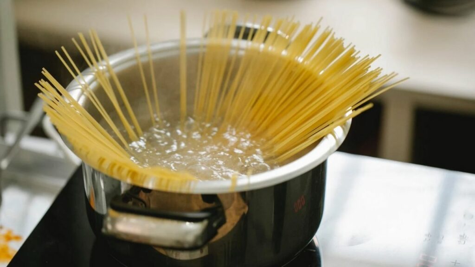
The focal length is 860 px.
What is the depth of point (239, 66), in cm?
87.6
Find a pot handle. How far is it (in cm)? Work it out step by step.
Pixel: (162, 224)
Opposite edges: (104, 219), (219, 227)
Size in pixels = √((219 - 104)² + (227 - 219)²) = 115 px
True size ≈ 8.8 cm
Distance = focal length × true size / size in pixels = 860 × 8.8 / 115 = 65.8 cm
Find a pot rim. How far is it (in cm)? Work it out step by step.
Pixel: (238, 183)
Opposite edges: (86, 69), (304, 171)
Size in pixels = √((304 - 86)² + (171 - 69)²) = 241 px
True size ≈ 19.3 cm
Distance = focal length × true size / size in pixels = 860 × 19.3 / 241 = 68.9 cm
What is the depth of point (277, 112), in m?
0.845
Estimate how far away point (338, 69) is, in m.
0.782
